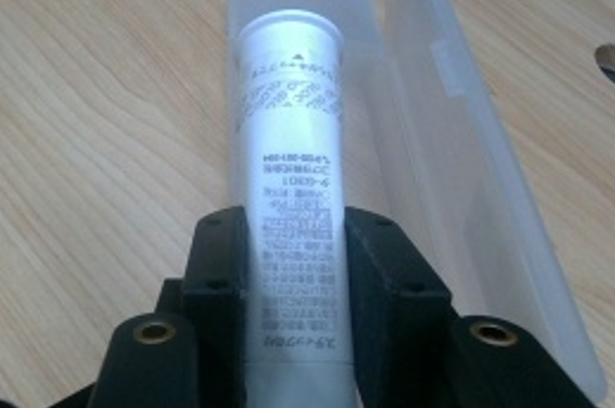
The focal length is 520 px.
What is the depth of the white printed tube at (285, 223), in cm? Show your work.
Actual size ≈ 1.8 cm
Endpoints: (250, 225), (342, 222)
Size in the image = √((342 - 250)² + (225 - 222)²) = 92 px
Depth = focal length · actual size / size in the image = 520 · 1.8 / 92 = 10.2 cm
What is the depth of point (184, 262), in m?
0.183
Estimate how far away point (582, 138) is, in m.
0.263
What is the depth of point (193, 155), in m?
0.210
